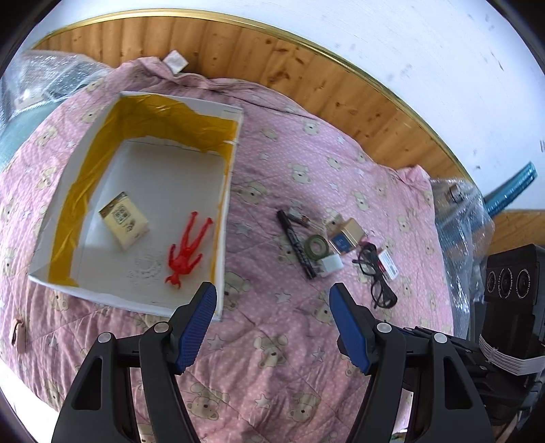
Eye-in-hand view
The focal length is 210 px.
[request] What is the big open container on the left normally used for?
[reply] Holding or storing things
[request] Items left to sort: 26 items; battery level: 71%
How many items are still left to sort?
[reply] 26 items
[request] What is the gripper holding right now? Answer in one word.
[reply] Nothing
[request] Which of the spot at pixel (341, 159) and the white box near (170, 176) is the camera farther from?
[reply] Farther: the spot at pixel (341, 159)
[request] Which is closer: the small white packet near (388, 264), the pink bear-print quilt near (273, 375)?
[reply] The pink bear-print quilt, by the look of it.
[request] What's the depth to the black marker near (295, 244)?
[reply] Its depth is about 36 centimetres.
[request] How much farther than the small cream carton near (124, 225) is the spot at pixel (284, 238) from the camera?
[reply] Around 12 centimetres, I think.
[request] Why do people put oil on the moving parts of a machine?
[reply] Oil reduces friction and wear so the parts move smoothly.
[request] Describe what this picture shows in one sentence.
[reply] A black gripper is above a pink patterned fabric, with an open white box holding a red item and a small carton on the left, and several small objects lying to the right.
